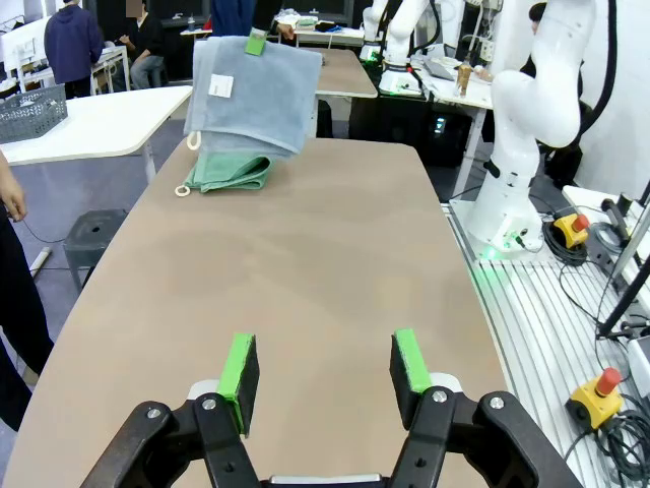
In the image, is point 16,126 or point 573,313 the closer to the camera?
point 573,313

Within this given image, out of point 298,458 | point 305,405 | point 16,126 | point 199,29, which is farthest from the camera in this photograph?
point 199,29

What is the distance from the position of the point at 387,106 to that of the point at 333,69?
43.1 cm

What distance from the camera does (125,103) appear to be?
1.171 m

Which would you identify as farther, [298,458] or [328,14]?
[328,14]

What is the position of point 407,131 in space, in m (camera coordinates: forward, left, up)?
(1.865, -0.458, 0.639)

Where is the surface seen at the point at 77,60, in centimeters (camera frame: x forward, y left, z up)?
(209.7, 186.2, 145.5)

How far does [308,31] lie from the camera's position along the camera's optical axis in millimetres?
2865

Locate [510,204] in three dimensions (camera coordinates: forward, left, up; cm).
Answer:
(76.3, -43.0, 10.6)

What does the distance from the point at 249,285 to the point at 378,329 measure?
0.190m

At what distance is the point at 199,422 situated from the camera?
3.58 inches

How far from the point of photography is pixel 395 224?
0.646m

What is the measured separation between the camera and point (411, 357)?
0.121 meters

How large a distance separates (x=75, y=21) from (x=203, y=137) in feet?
8.654

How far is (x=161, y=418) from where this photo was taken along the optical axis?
90 mm

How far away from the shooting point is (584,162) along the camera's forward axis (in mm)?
2498

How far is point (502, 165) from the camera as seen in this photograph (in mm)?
729

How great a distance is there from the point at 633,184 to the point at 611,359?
2185mm

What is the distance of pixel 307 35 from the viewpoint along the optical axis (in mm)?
2857

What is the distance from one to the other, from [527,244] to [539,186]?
2252mm

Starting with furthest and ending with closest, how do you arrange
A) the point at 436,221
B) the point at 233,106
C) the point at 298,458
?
the point at 436,221 → the point at 233,106 → the point at 298,458

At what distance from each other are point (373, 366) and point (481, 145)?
111.97 inches

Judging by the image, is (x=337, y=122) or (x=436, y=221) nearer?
(x=436, y=221)
